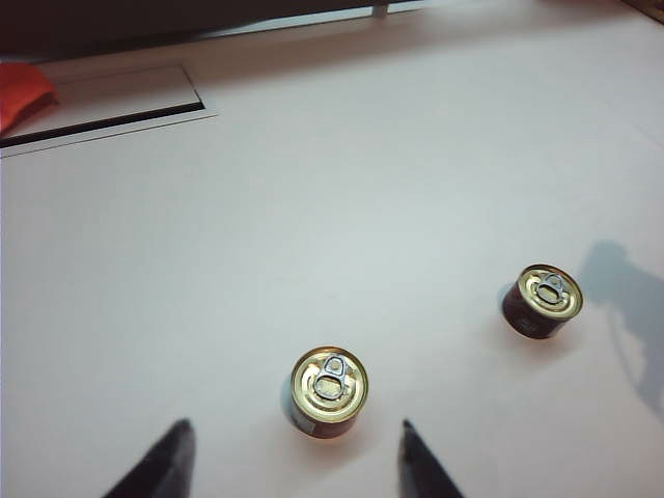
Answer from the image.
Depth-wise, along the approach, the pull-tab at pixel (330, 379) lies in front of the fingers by 174 millimeters.
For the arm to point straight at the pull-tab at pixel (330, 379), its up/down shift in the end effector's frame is 154 millimeters down.
